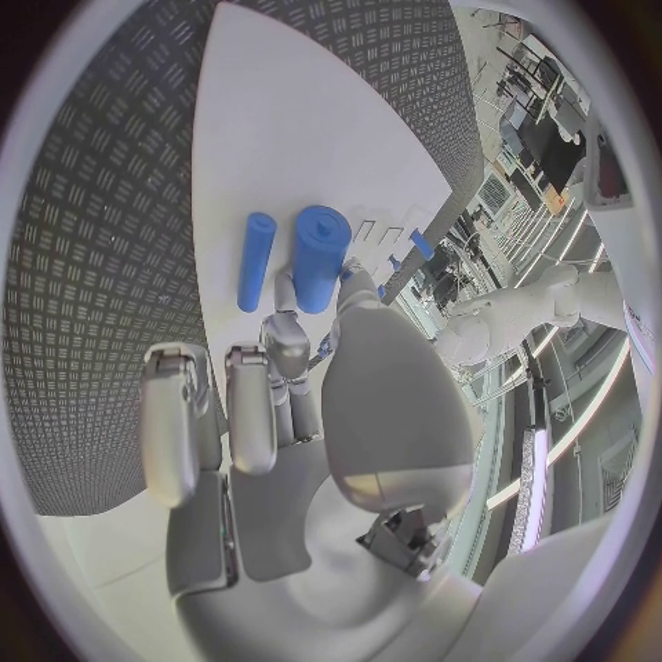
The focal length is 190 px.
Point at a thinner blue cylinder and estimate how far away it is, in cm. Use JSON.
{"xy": [257, 261], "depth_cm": 8.5}
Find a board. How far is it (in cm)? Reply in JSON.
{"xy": [304, 124], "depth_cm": 6.4}
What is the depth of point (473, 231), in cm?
57.7
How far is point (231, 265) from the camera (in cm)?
9.6
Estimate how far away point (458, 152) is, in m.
0.166
